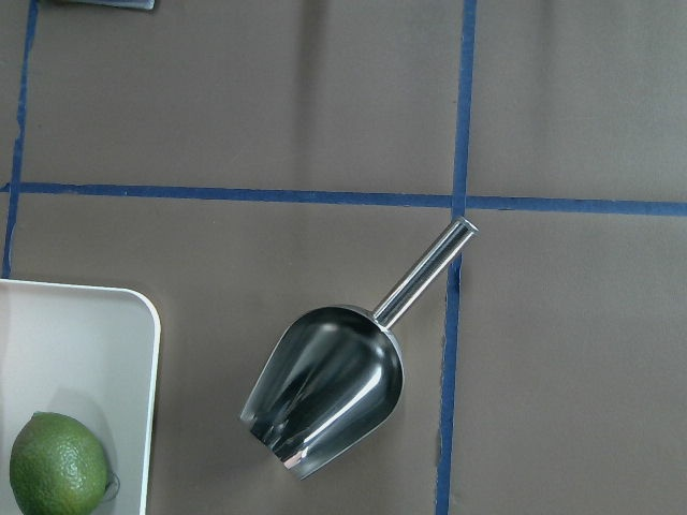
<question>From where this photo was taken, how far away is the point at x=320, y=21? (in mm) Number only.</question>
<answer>421</answer>
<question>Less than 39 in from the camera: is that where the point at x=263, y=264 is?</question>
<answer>yep</answer>
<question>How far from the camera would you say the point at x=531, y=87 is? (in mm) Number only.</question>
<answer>390</answer>
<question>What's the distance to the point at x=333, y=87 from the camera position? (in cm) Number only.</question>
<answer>42</answer>
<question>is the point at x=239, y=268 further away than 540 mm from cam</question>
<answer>nope</answer>
